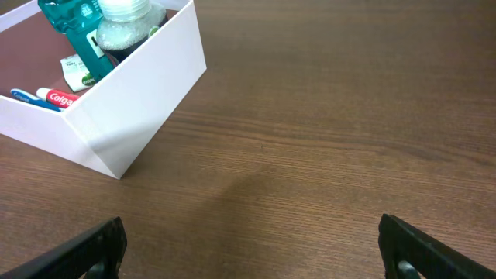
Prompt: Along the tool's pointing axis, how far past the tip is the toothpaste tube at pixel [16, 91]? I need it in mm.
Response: Approximately 218 millimetres.

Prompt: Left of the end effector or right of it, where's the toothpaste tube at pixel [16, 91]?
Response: Left!

